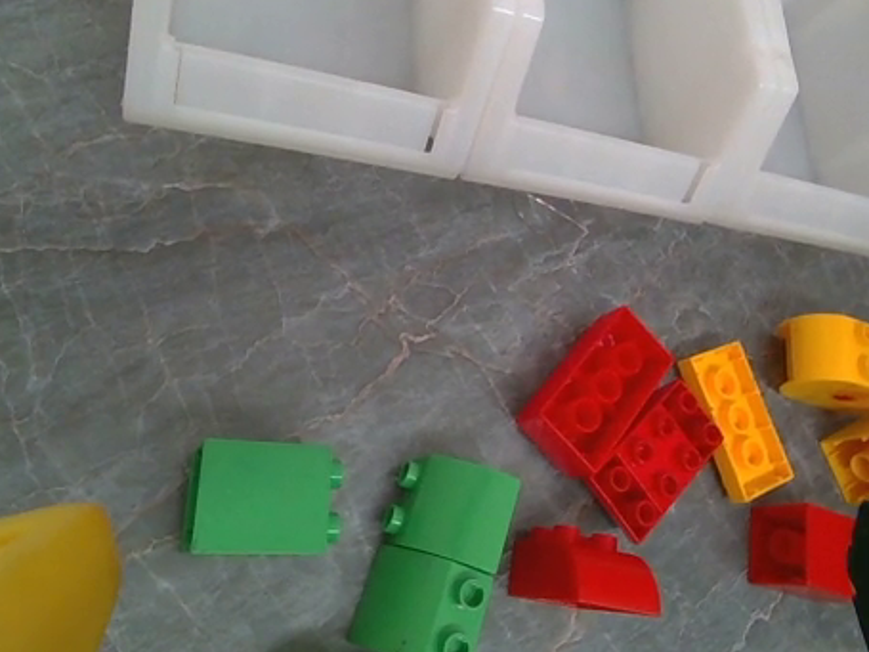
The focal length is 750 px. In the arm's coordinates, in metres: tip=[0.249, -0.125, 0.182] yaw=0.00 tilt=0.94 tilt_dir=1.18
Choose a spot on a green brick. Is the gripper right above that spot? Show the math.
Green brick: at (424, 603)
Going straight down, the gripper lands at: (254, 558)
Error right in the image: about 0.054 m
Error up in the image: about -0.012 m
Image right, in the arm's axes = (cos(yaw), sin(yaw)) = (cos(0.00), sin(0.00)) = (1.000, 0.000)
Image up, in the arm's axes = (-sin(yaw), cos(yaw)) = (0.000, 1.000)
Move = error right * image right + error up * image up = 0.054 * (1.000, 0.000) + (-0.012) * (0.000, 1.000) = (0.054, -0.012) m
Target = tip + move = (0.249, -0.125) + (0.054, -0.012) = (0.303, -0.137) m
Length of the move = sqrt(0.054^2 + (-0.012)^2) = 0.055 m
Lined up (within 0.02 m)? 0.055 >= 0.02, so no
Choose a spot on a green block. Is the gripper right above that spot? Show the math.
Green block: at (258, 496)
Going straight down, the gripper lands at: (254, 558)
Error right in the image: about -0.001 m
Error up in the image: about 0.017 m
Image right, in the arm's axes = (cos(yaw), sin(yaw)) = (cos(0.00), sin(0.00)) = (1.000, 0.000)
Image up, in the arm's axes = (-sin(yaw), cos(yaw)) = (0.000, 1.000)
Move = error right * image right + error up * image up = -0.001 * (1.000, 0.000) + 0.017 * (0.000, 1.000) = (-0.001, 0.017) m
Target = tip + move = (0.249, -0.125) + (-0.001, 0.017) = (0.248, -0.108) m
Length of the move = sqrt((-0.001)^2 + 0.017^2) = 0.017 m
Lined up (within 0.02 m)? 0.017 < 0.02, so yes
